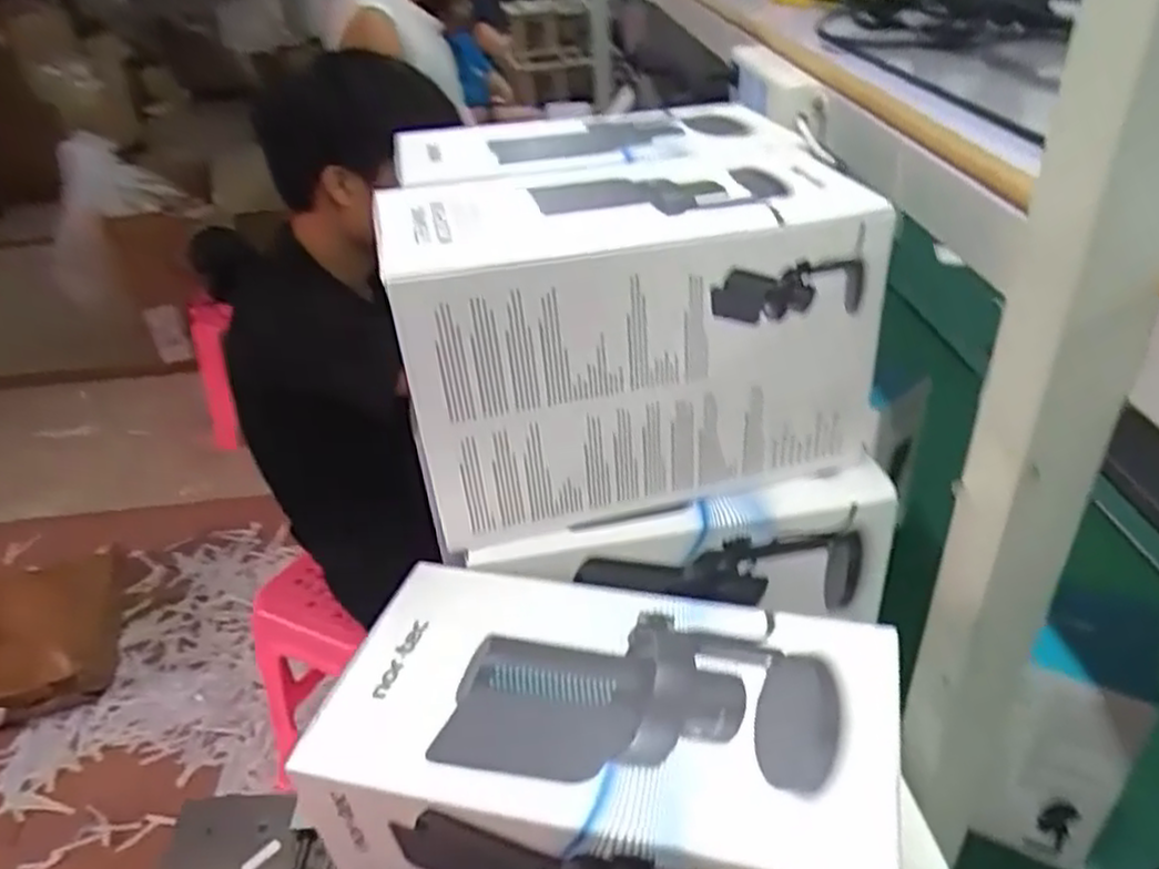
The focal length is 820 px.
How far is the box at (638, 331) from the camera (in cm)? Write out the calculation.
Endpoints: (381, 276), (886, 276)
True size ≈ 27.1 cm
Size in the image = 886 - 381 = 505 px
Distance from the camera = focal length × true size / size in the image = 820 × 27.1 / 505 = 44.0 cm
